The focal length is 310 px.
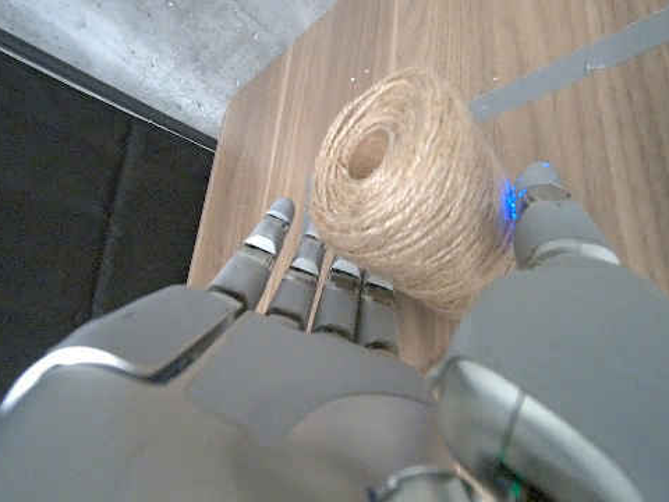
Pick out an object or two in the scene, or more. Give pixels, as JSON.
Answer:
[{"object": "twine-wound cylinder", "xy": [411, 188]}]

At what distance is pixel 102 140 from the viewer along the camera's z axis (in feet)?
1.442

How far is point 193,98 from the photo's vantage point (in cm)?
55.0

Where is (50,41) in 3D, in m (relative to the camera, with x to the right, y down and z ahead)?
(-0.403, -0.276, 0.479)

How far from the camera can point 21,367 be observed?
34.1cm

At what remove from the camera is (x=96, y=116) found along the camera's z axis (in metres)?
0.440

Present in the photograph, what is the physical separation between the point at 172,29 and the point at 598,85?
19.50 inches

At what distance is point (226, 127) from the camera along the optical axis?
51.4 cm

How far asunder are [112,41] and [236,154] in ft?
0.744

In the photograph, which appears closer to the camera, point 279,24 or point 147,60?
point 279,24

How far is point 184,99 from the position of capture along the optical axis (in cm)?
55.4

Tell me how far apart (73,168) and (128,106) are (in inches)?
4.69

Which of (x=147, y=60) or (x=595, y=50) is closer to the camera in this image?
(x=595, y=50)

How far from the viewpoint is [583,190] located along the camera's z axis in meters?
0.148

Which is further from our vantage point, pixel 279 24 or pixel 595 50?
pixel 279 24

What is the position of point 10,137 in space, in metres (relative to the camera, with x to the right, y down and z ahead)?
(-0.362, -0.117, 0.377)

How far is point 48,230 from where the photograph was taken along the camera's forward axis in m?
0.380

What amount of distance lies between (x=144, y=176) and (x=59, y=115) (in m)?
0.104
